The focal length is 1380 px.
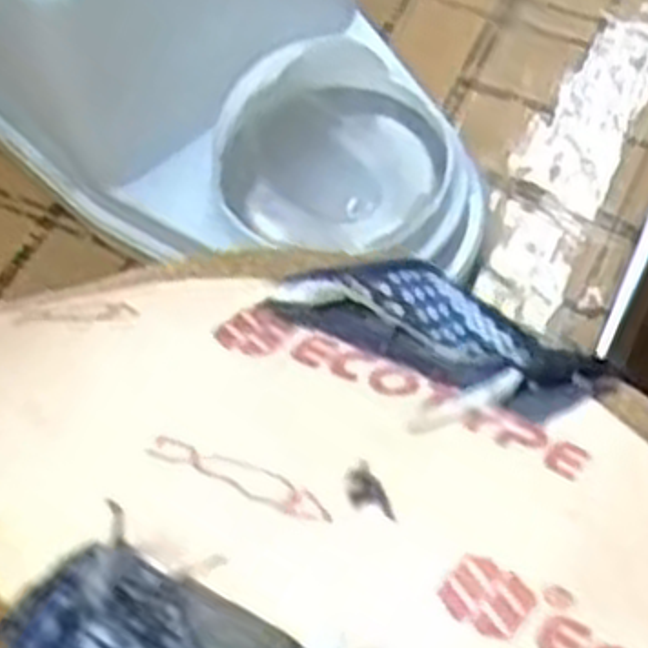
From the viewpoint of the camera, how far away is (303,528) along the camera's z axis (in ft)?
0.45

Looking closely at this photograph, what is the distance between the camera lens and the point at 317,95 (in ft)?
1.31

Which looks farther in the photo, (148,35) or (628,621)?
(148,35)

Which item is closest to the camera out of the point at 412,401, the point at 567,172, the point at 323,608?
the point at 323,608

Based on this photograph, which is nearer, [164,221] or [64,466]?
[64,466]

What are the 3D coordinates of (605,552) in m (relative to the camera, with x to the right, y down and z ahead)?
(0.029, 0.024, 0.141)

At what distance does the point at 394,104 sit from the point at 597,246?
7.3cm

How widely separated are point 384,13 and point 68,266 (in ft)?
0.44

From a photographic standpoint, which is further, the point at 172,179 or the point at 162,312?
the point at 172,179

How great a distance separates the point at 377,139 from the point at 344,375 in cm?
24.4

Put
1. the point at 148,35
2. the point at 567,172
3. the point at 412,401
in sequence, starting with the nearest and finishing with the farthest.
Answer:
1. the point at 412,401
2. the point at 148,35
3. the point at 567,172

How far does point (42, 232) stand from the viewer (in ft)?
1.37

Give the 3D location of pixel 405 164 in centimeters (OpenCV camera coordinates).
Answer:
(2.3, -4.5, 39.0)

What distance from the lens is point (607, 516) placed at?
14.6cm

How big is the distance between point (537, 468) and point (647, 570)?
17 mm

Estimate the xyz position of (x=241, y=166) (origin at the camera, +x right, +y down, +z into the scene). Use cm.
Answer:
(-2.3, -4.4, 39.2)

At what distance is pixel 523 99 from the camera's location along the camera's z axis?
43.2 cm

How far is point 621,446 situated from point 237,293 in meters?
0.05

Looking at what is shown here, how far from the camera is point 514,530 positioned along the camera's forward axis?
0.463ft

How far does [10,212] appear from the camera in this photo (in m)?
0.42

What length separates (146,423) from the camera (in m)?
0.15

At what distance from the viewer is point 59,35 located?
34.4 centimetres
